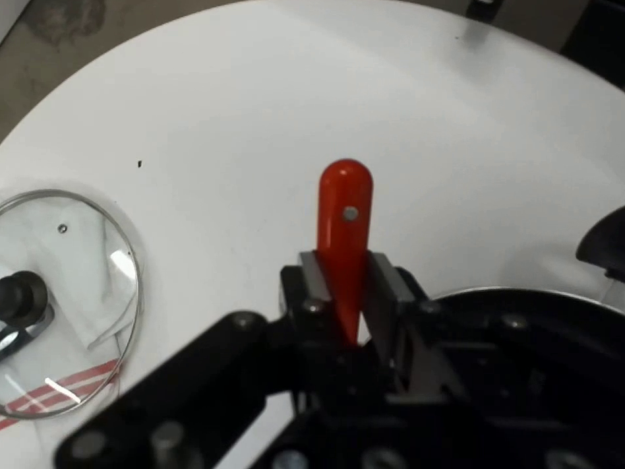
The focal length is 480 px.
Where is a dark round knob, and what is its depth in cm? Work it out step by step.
Pixel: (18, 291)
Edges: (17, 272), (17, 326)
Span in pixels = 326 − 272 = 54 px
Real span ≈ 5.3 cm
Distance from the camera = focal length × real span / span in pixels = 480 × 5.3 / 54 = 47.1 cm
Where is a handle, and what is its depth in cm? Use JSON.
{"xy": [616, 249], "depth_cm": 28.9}
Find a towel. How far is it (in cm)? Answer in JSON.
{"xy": [51, 237], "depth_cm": 52.0}
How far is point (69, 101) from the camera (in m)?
0.559
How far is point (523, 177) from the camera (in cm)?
39.8
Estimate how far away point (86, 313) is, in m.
0.494
